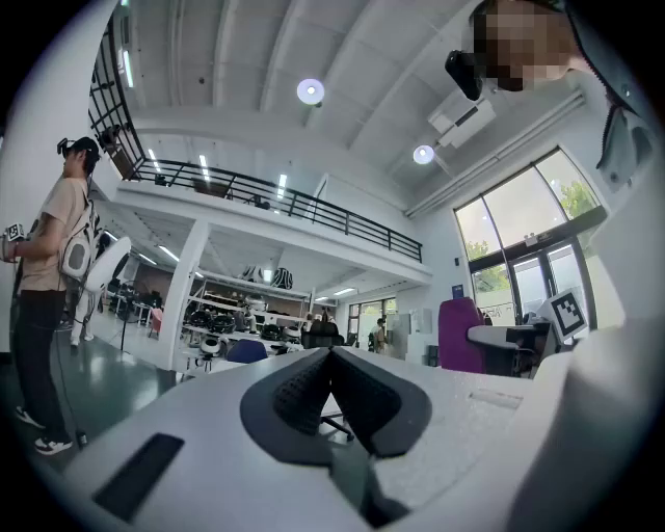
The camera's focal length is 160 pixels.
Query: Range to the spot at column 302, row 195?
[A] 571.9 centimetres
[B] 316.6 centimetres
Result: B
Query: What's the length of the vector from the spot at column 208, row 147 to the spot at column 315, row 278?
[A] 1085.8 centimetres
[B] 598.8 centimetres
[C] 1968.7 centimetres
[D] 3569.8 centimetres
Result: B
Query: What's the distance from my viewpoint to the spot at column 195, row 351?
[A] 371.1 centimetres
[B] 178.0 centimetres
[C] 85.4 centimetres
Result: B
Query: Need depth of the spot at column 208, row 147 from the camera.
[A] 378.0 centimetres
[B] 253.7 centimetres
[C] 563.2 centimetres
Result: A
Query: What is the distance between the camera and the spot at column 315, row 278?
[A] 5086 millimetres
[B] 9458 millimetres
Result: A
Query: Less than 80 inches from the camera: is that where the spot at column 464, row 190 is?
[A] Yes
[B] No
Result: B
